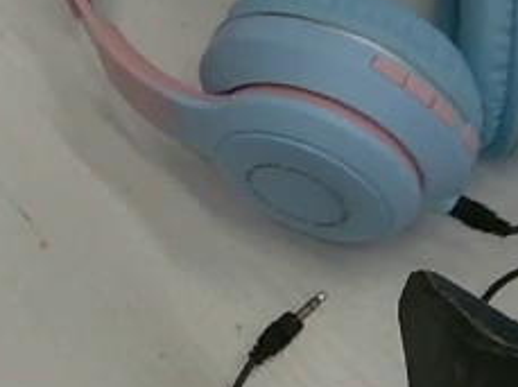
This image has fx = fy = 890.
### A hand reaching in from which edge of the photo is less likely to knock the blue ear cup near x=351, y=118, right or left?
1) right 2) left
2

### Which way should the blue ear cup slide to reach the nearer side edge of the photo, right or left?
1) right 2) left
1

